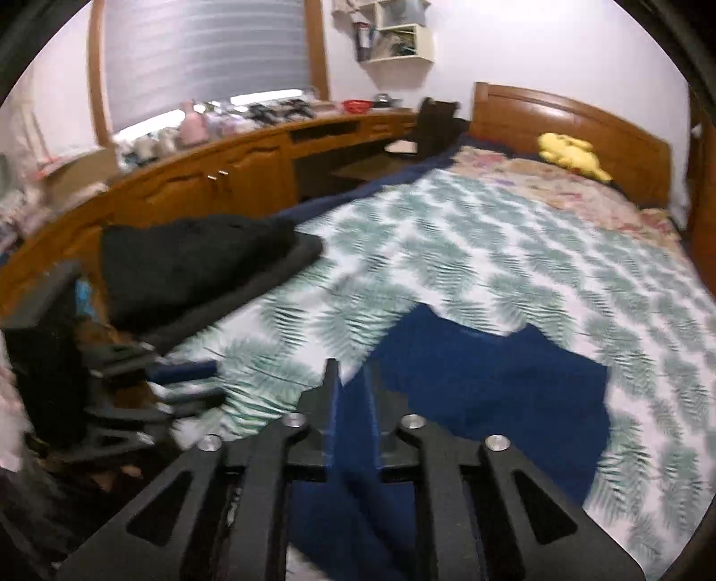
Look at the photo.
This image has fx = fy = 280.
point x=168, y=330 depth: 13.2 in
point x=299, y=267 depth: 19.2 in
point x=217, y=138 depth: 41.6 in
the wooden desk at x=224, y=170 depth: 37.1 in
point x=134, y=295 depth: 11.9 in
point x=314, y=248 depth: 20.1 in
